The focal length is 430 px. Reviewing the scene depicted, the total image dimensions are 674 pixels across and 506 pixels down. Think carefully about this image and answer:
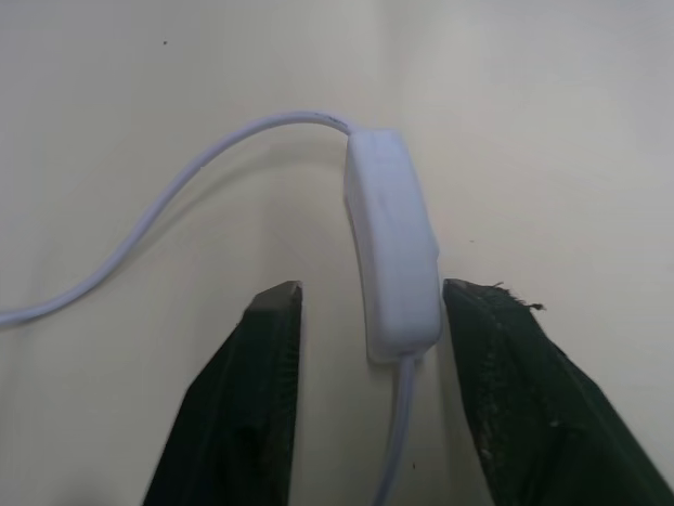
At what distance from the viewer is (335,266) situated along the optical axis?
12.2 cm

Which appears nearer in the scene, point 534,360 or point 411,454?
point 534,360

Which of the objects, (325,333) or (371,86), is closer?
(325,333)

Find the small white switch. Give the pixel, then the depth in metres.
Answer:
(392, 255), 0.091 metres

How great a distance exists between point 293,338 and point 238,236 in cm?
4.5

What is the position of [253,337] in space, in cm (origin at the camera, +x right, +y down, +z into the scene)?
(-1.6, 1.6, 8.1)

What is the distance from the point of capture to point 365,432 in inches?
3.89

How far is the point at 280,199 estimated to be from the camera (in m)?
0.14

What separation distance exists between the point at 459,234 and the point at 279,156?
6.4 centimetres

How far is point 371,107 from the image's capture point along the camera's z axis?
0.477ft

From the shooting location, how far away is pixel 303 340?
112mm

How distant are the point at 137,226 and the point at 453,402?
0.11 meters

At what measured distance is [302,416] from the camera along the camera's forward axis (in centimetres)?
10.3

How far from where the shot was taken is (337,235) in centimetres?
12.6

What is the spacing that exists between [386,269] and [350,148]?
38mm

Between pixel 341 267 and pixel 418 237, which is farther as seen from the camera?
pixel 341 267

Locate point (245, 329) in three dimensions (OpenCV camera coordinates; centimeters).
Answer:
(-1.8, 1.5, 8.3)

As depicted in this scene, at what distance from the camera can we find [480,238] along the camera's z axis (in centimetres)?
11.7
